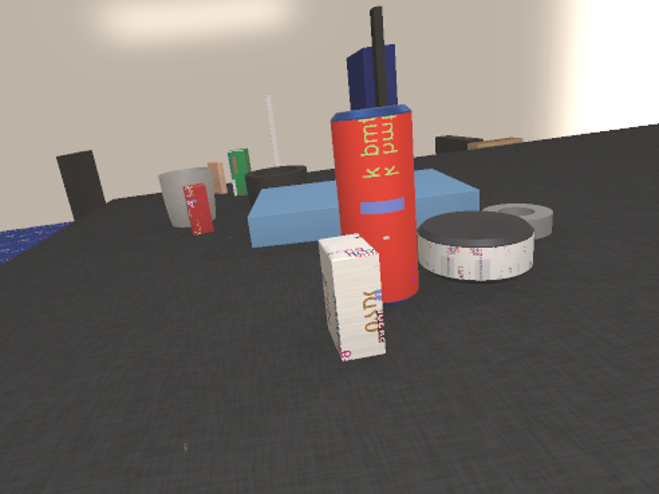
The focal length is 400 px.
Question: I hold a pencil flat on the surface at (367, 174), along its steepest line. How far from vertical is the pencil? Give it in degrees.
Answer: 0

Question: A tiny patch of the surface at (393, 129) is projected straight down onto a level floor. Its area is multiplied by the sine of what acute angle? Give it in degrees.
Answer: 0

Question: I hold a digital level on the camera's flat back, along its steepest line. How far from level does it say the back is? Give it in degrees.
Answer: 70

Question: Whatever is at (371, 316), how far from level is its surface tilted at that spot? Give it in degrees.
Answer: 90

